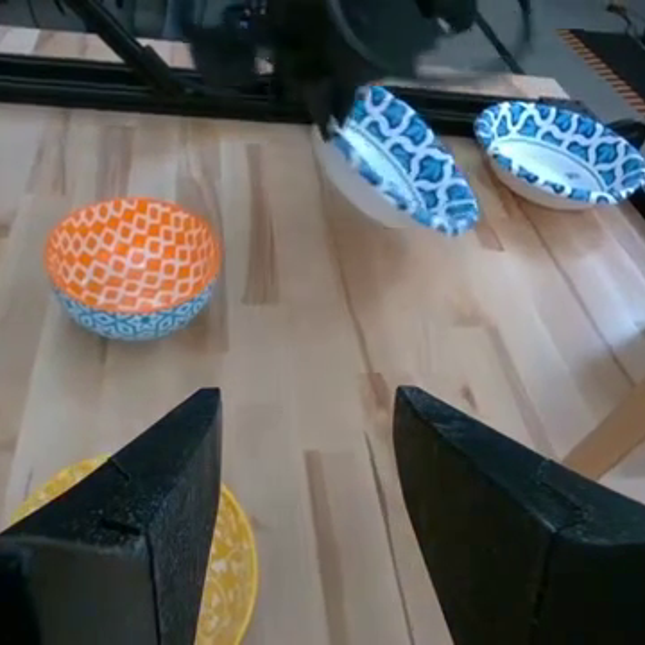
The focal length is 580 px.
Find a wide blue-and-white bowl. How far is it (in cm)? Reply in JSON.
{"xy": [565, 162], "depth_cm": 66.8}
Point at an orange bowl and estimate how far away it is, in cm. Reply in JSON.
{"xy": [131, 248], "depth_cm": 46.1}
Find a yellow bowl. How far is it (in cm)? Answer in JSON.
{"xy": [230, 576], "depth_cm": 29.4}
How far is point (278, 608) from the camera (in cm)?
31.2
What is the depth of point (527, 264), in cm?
53.8
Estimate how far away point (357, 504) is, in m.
0.36
